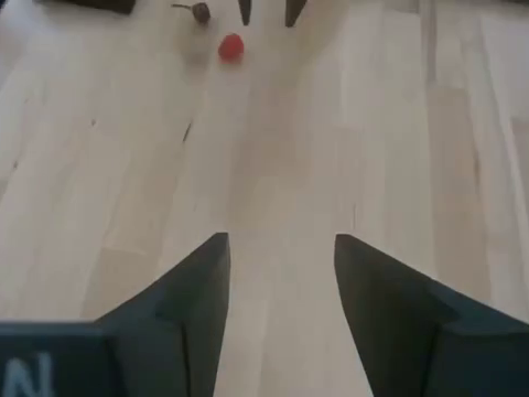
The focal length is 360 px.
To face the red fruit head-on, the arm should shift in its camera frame up.
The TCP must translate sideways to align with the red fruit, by 21 mm to the left.
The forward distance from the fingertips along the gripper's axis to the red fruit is 304 mm.
